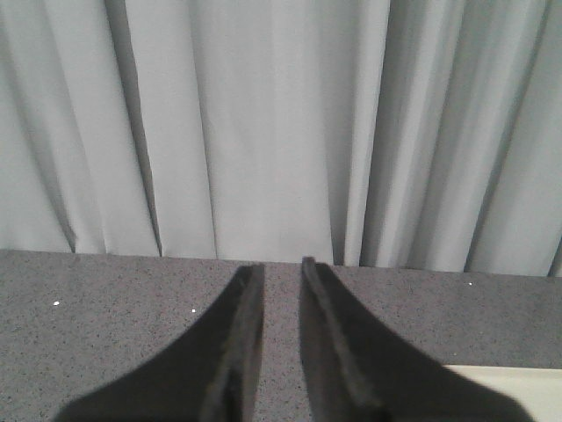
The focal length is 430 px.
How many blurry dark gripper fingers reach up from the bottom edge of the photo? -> Two dark gripper fingers reach up from the bottom edge.
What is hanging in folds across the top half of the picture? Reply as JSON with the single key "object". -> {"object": "curtain"}
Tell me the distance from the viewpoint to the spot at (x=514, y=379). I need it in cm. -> 51.1 cm
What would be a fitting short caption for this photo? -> Gripper over a speckled grey surface
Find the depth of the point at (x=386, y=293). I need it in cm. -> 64.9 cm
